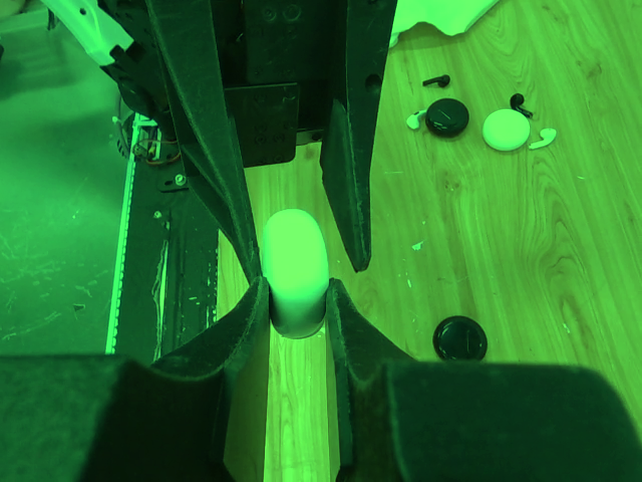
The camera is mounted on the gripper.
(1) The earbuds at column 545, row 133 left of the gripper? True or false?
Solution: false
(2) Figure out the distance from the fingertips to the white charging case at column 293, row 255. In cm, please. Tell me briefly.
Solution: About 2 centimetres.
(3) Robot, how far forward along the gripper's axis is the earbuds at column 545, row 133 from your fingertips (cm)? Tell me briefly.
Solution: The earbuds at column 545, row 133 are 29 centimetres ahead.
